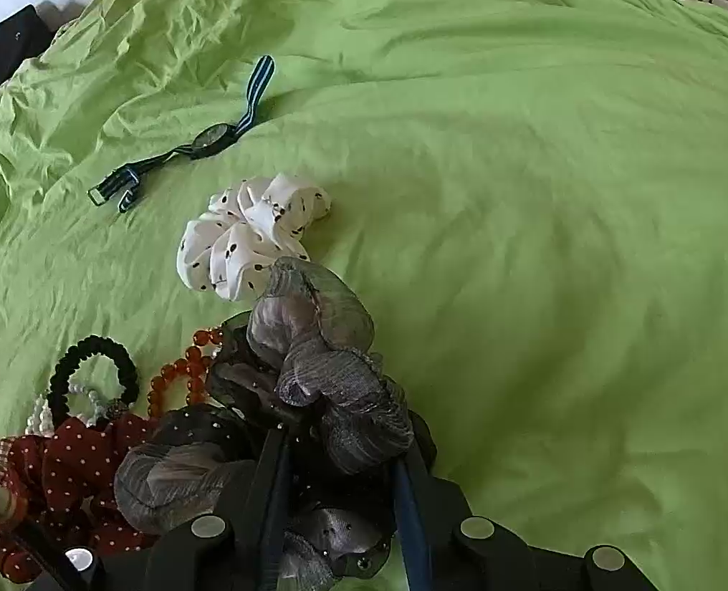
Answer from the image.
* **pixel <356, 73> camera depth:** 32.4cm
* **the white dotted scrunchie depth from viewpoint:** 19.8cm
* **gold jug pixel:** not visible
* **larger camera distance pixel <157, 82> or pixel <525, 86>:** pixel <157, 82>
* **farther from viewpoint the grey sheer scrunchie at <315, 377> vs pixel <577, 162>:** pixel <577, 162>
